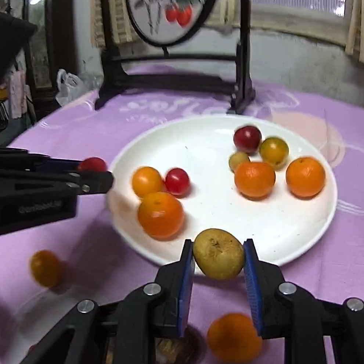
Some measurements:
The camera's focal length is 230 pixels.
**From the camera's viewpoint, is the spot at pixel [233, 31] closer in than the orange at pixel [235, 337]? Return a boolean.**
False

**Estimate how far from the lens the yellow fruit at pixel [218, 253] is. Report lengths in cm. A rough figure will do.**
10 cm

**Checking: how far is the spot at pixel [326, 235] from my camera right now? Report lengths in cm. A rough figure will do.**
19 cm

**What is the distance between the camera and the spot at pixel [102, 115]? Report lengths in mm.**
462 mm

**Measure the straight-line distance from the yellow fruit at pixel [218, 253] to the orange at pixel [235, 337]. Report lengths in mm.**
71 mm

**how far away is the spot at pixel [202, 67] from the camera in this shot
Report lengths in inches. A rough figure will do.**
41 in

